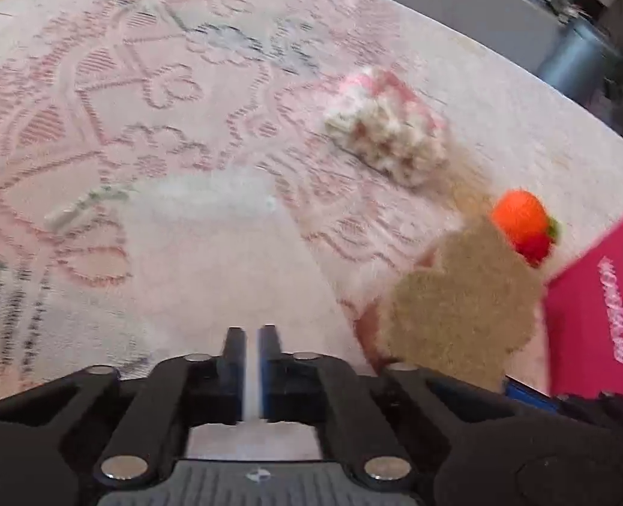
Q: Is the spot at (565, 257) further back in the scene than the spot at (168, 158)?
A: Yep
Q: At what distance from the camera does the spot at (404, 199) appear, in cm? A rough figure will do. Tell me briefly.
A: 28 cm or so.
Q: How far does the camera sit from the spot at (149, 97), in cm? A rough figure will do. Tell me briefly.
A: The camera is 25 cm from the spot at (149, 97).
